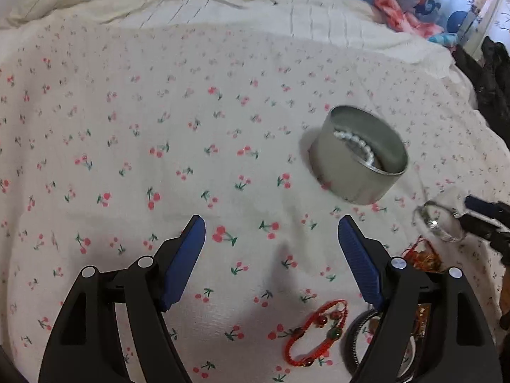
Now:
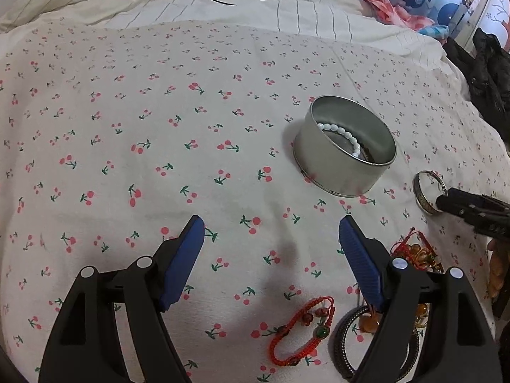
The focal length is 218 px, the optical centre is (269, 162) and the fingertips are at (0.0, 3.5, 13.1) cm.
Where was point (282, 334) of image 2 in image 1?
[298, 335]
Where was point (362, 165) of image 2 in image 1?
[374, 174]
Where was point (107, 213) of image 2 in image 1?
[124, 215]
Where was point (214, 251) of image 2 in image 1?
[233, 255]
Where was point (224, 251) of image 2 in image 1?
[243, 255]
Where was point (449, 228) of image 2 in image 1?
[455, 237]
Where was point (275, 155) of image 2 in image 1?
[293, 162]
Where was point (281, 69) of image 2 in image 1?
[297, 75]
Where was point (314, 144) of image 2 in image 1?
[331, 152]
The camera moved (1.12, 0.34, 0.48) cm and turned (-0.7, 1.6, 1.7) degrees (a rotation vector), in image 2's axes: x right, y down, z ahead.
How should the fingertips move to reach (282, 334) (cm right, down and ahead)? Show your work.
Same point in image 1: (298, 335)
Lens distortion: too large to triangulate
Estimated depth ≈ 11.3 cm
Right of the camera ≈ 0.9 cm
Down from the camera ≈ 11.6 cm
From the fingertips = (right, down, depth) − fingertips = (0.9, 11.6, 11.3) − (0.0, 3.5, 13.1) = (0.9, 8.1, -1.8) cm
Between the fingers? no
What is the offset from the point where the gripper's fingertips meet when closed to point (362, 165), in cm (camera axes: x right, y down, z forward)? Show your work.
Same point in image 1: (374, 174)
Lens distortion: small
Corrected for the turn = (374, 174) rotated by (0.7, -1.6, -1.7) degrees = (367, 168)
Shift in x = 367 − 362 = 5 px, too small to triangulate
Estimated depth ≈ 16.7 cm
Right of the camera ≈ 7.5 cm
Down from the camera ≈ 0.2 cm
From the fingertips = (right, down, depth) − fingertips = (7.5, 0.2, 16.7) − (0.0, 3.5, 13.1) = (7.5, -3.3, 3.6) cm
Between the fingers? no
